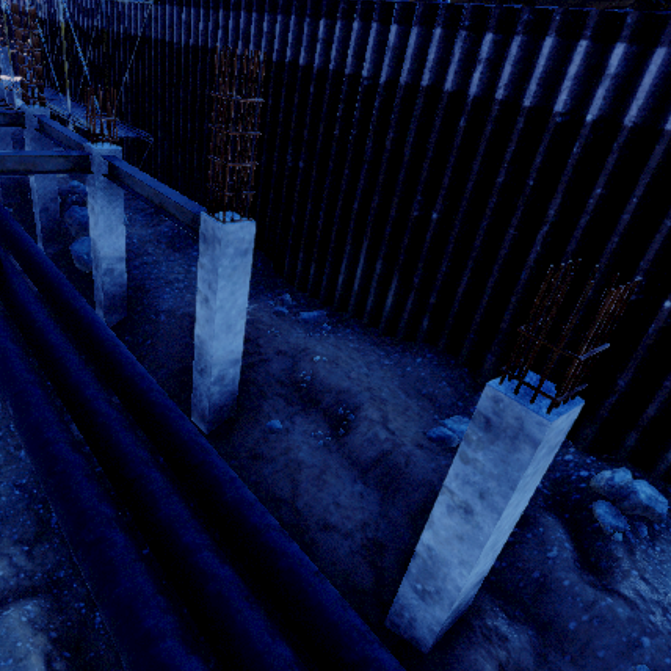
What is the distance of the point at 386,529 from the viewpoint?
24.3 ft

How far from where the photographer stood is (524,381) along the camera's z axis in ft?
14.4

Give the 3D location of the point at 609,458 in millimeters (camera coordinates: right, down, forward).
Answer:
(4202, 1964, 8362)

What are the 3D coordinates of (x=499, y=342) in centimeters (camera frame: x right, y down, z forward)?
(287, 17, 947)

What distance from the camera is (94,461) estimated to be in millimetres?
8476

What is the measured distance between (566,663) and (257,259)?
11.0 meters

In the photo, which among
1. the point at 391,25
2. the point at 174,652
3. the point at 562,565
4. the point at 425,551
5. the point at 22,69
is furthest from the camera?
the point at 22,69

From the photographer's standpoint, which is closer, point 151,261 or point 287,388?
point 287,388

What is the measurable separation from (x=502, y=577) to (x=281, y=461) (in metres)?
3.64

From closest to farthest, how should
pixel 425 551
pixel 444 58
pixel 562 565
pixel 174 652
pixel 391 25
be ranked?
pixel 174 652 → pixel 425 551 → pixel 562 565 → pixel 444 58 → pixel 391 25

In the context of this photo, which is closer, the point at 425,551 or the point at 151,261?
the point at 425,551

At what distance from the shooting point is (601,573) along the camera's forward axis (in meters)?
6.64

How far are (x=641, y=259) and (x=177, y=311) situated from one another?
360 inches

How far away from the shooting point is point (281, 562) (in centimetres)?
573

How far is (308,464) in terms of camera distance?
8.23 m

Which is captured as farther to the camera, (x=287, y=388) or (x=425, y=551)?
(x=287, y=388)

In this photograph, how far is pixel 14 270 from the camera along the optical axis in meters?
10.9

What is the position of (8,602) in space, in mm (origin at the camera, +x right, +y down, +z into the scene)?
(-4463, 3661, 6145)

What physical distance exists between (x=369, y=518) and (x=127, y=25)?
18.0 metres

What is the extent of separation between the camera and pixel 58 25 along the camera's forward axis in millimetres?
21527

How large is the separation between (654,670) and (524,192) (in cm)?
661

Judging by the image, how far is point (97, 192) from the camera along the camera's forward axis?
10497 millimetres

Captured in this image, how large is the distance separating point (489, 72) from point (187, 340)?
7.73 meters
